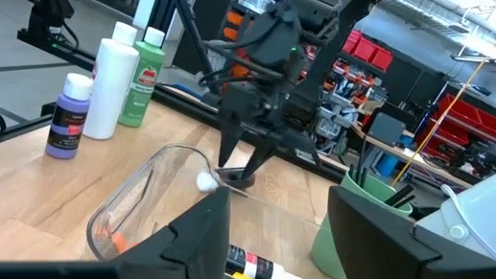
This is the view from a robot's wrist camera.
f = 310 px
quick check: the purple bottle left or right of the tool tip left
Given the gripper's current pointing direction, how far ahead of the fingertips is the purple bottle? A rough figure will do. 243 millimeters
